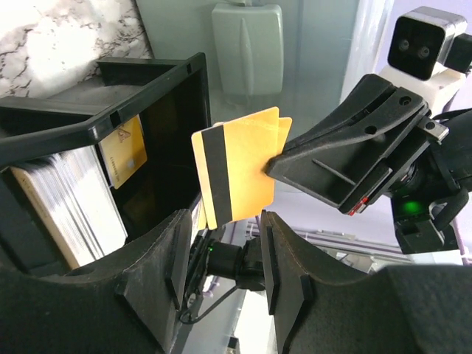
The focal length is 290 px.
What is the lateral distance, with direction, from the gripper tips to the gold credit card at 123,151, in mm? Left 95mm
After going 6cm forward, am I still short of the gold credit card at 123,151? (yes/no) Yes
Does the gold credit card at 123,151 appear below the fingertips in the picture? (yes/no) No
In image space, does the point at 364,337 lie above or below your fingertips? Below
